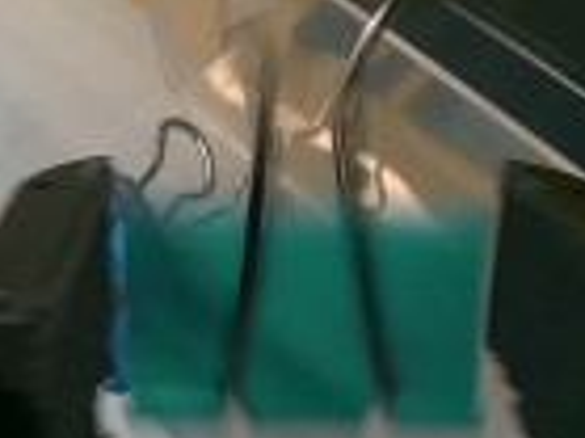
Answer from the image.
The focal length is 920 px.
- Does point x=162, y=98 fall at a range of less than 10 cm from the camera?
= no
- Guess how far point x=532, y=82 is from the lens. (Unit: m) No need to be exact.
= 0.23
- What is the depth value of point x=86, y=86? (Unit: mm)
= 202
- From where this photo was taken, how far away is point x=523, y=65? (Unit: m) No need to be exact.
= 0.23
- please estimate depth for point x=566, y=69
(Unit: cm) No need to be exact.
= 23
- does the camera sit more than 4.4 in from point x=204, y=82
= yes
